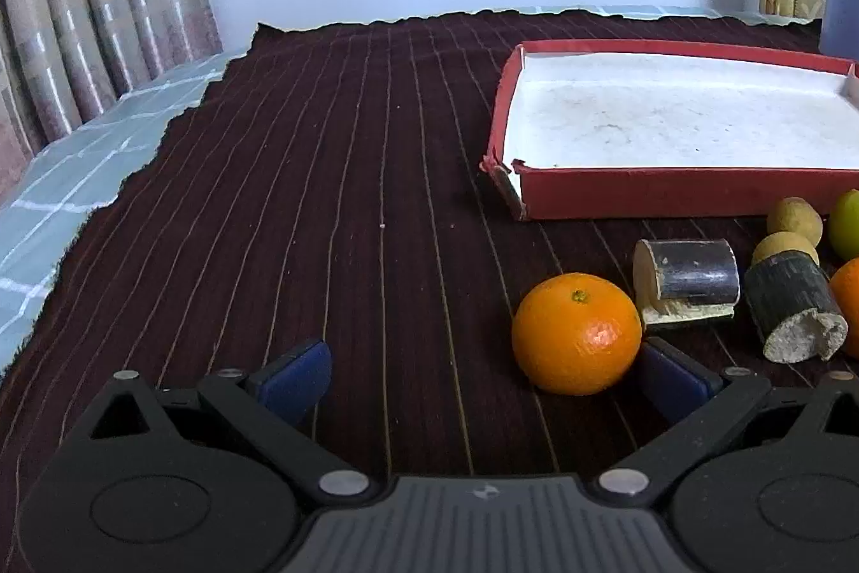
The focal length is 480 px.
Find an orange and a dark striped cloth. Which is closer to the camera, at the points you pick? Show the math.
Orange: pixel (576, 331), depth: about 13.6 cm
Dark striped cloth: pixel (325, 199), depth: about 25.6 cm
Compare the depths: 13.6 < 25.6
Closer to the camera: orange
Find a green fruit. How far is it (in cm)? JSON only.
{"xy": [856, 219], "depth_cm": 16.7}
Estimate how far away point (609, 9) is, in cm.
60.2
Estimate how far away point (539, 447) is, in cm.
12.9
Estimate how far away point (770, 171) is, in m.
0.188
